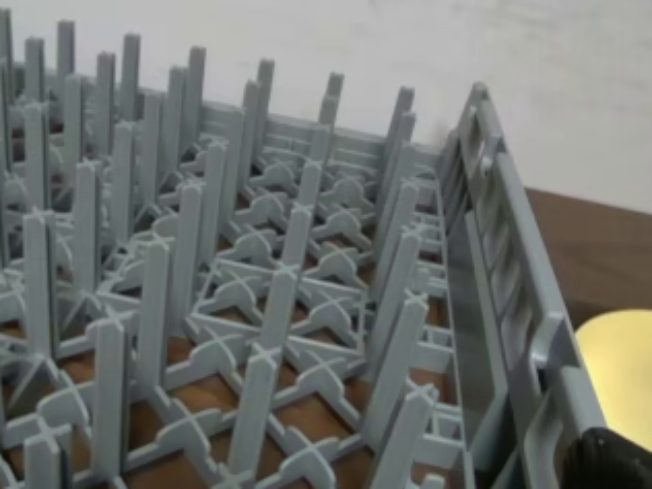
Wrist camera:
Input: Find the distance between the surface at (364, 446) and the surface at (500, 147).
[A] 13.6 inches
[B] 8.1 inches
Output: B
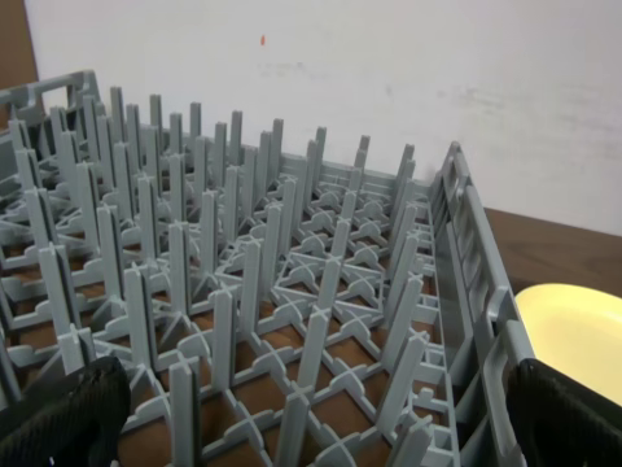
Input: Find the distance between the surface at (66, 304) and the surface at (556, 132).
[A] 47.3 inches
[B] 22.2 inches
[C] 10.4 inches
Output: B
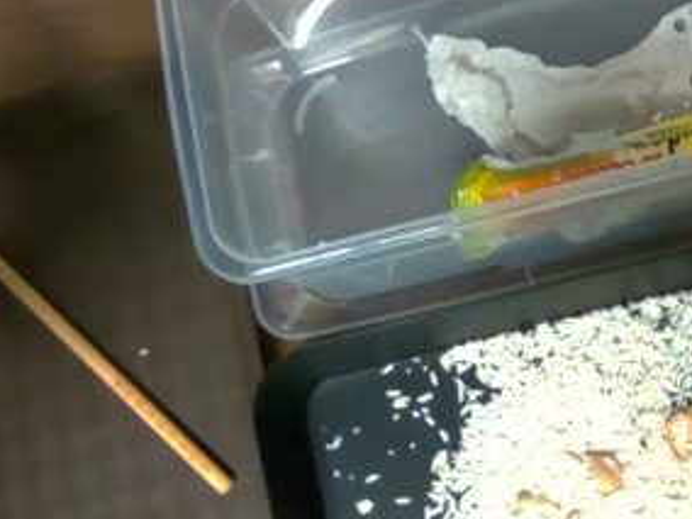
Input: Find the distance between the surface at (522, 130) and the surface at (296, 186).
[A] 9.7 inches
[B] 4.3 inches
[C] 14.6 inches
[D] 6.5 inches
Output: B
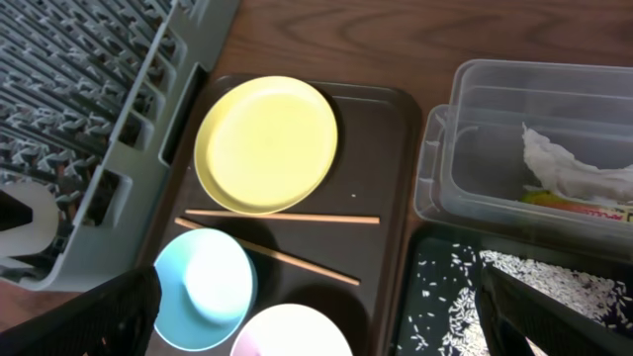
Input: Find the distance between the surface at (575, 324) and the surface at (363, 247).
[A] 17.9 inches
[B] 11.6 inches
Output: B
